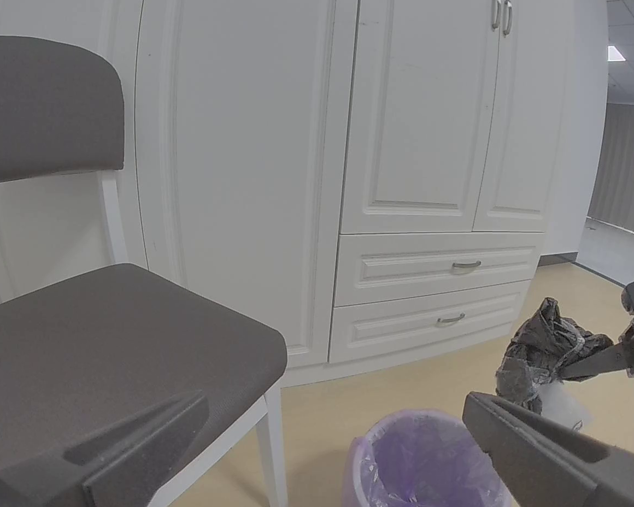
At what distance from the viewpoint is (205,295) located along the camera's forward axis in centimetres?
58.0

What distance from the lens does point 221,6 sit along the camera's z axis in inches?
15.41

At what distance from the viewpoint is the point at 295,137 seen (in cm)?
51.7

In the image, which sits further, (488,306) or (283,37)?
(488,306)

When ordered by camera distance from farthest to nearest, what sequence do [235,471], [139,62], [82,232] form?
[235,471]
[82,232]
[139,62]

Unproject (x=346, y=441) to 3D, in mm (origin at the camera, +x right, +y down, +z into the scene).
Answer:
(64, 445, 590)

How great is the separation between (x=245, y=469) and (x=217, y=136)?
669 millimetres

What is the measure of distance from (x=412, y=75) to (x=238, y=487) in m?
0.934

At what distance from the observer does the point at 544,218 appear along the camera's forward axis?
0.802 m

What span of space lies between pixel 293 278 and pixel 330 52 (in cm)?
46.9

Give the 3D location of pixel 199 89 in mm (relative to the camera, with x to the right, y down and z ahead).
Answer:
(-209, -287, 439)

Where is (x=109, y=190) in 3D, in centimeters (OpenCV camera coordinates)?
(-35.2, -10.7, 41.5)

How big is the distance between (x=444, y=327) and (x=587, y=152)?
1.975 metres

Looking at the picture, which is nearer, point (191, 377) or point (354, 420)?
point (191, 377)

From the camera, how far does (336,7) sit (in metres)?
0.439

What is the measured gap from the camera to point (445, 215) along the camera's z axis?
2.210ft

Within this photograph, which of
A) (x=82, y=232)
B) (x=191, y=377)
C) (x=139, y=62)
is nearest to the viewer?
(x=191, y=377)

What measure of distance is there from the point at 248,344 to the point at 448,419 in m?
0.360

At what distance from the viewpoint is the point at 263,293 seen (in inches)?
24.24

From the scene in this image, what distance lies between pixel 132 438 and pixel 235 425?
22.0 centimetres

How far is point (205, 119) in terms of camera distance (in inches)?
18.16

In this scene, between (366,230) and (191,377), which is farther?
(366,230)

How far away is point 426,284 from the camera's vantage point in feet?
2.422
